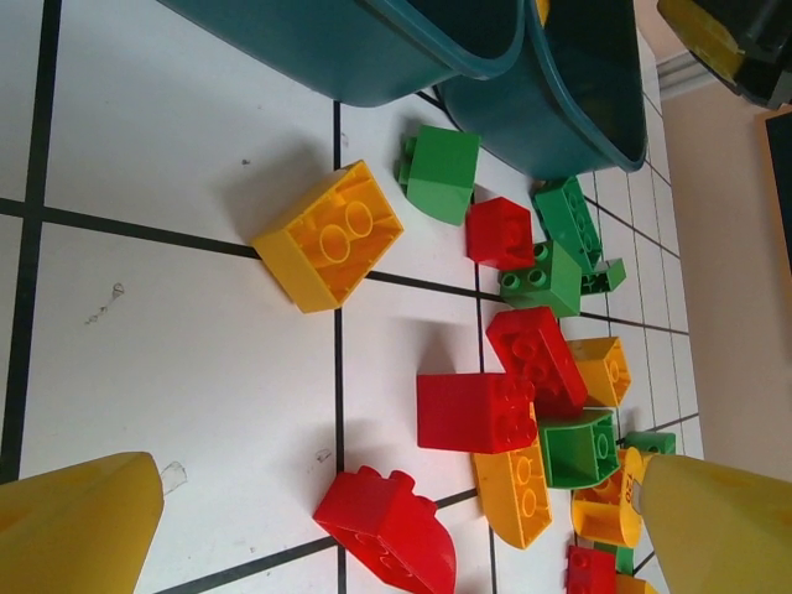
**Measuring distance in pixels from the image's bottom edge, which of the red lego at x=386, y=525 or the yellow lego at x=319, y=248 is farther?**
The yellow lego.

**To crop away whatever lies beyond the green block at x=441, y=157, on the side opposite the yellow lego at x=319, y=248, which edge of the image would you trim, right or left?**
Right.

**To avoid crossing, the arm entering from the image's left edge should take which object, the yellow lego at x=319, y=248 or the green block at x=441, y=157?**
The yellow lego.

